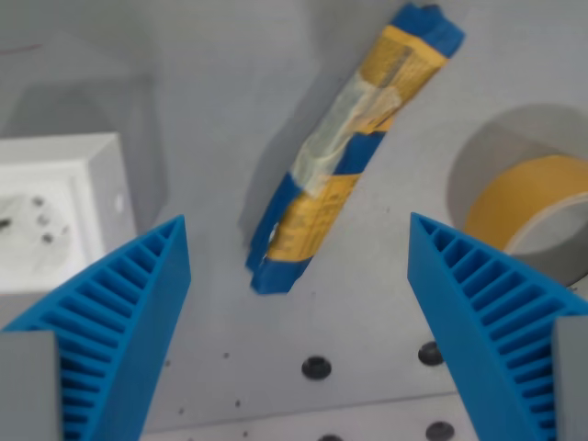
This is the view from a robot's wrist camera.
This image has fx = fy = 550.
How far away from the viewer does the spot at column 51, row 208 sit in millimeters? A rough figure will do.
262
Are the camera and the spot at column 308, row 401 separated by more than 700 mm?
Nope
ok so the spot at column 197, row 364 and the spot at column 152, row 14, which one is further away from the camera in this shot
spot at column 197, row 364
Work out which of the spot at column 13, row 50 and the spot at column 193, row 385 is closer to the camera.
spot at column 13, row 50
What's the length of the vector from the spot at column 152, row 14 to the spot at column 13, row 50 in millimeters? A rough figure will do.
70
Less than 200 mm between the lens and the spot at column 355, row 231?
Nope
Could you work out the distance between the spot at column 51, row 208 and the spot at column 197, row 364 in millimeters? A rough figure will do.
131
